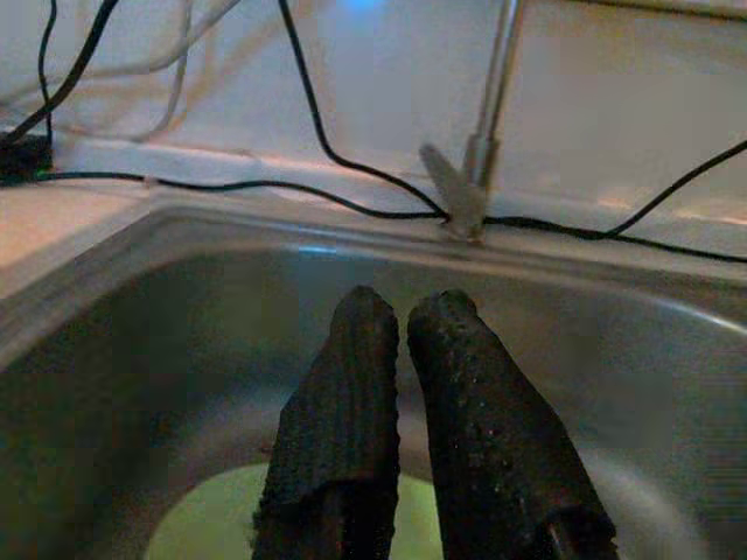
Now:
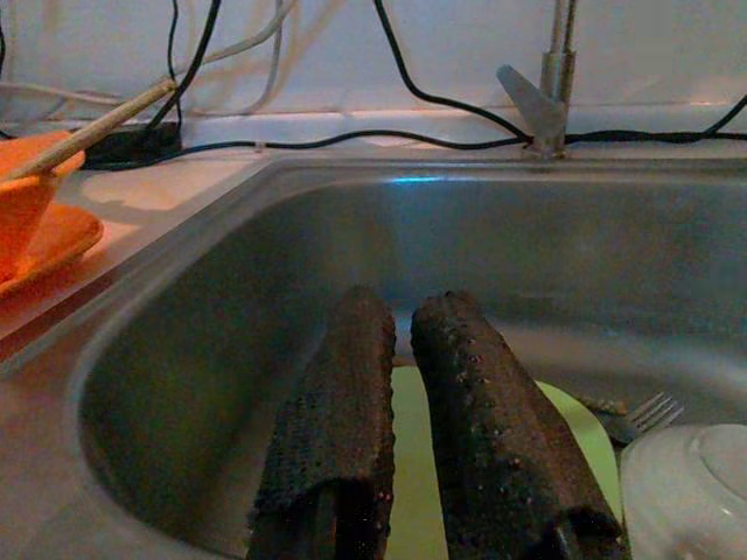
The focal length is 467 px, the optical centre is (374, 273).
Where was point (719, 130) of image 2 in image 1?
[621, 232]
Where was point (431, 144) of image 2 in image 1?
[343, 205]
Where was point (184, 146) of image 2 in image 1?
[56, 168]
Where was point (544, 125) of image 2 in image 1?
[463, 208]
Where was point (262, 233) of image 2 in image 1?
[130, 308]
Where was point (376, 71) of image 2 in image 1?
[292, 120]
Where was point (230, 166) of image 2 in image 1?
[110, 203]
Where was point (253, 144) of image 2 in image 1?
[142, 178]
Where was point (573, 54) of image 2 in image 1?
[497, 142]
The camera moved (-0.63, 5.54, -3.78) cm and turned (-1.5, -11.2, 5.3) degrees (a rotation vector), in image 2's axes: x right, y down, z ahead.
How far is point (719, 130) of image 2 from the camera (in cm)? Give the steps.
In image 1: (621, 232)
Lens distortion: small
With the camera's turn undone = (621, 232) rotated by (1.5, 11.2, -5.3) degrees = (748, 183)
Shift in y = 183 - 130 = 53 px
Pixels from centre = 183 - 273 = -90 px
Depth = (focal length * move down - pixels from centre * move ahead) / shift = (467 * 5.54 - (-90) * (-3.78)) / 53 = (2587.18 - 340.2) / 53 = 2246.98 / 53 = 42.4 cm
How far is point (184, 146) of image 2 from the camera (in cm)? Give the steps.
In image 1: (56, 168)
Lens distortion: small
With the camera's turn undone = (56, 168) rotated by (1.5, 11.2, -5.3) degrees = (166, 190)
Shift in y = 190 - 146 = 44 px
Pixels from centre = 190 - 273 = -83 px
Depth = (focal length * move down - pixels from centre * move ahead) / shift = (467 * 5.54 - (-83) * (-3.78)) / 44 = (2587.18 - 313.74) / 44 = 2273.44 / 44 = 51.7 cm
